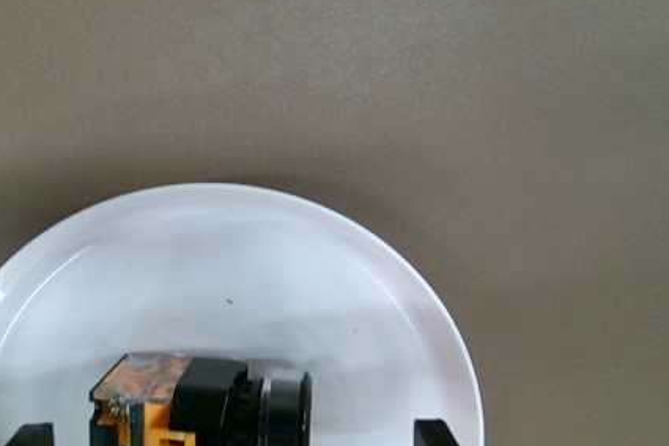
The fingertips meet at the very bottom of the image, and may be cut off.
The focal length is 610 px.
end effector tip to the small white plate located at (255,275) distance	60 millimeters
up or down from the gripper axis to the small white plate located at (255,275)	up
